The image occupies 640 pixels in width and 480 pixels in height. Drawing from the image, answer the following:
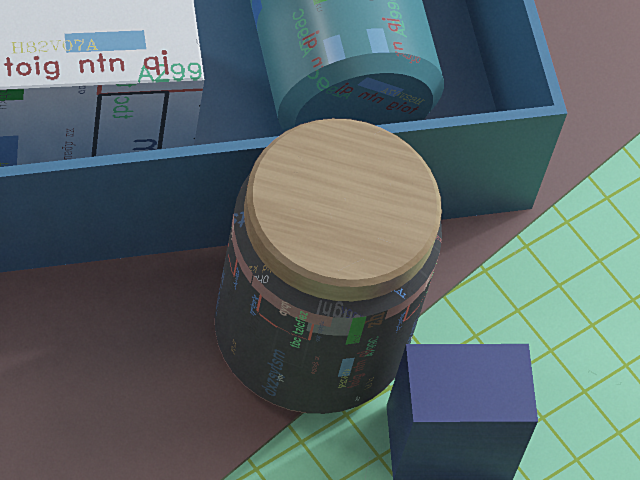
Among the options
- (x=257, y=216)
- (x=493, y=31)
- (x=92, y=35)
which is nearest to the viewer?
(x=257, y=216)

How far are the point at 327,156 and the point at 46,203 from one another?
0.387 ft

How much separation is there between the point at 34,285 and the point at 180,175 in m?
0.084

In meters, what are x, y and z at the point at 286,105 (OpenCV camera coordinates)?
(-0.014, -0.055, 1.121)

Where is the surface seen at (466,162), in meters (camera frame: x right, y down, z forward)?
(0.060, -0.032, 1.116)

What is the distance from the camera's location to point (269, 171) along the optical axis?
3.379 feet

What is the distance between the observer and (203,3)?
1191 millimetres

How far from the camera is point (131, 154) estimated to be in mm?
1063

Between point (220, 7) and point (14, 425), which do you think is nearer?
point (14, 425)

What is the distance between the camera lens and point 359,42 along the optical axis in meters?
1.106

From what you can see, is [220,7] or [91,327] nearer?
[91,327]

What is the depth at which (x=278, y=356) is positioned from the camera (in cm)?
106.1

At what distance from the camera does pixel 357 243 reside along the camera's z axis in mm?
1019

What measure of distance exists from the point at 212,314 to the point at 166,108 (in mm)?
88

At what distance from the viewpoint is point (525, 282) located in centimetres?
114.7

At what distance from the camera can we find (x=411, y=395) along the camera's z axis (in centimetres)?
105.3

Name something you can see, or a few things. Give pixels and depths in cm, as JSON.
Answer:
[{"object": "block", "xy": [461, 411], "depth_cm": 105.2}]

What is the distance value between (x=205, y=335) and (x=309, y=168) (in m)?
0.112
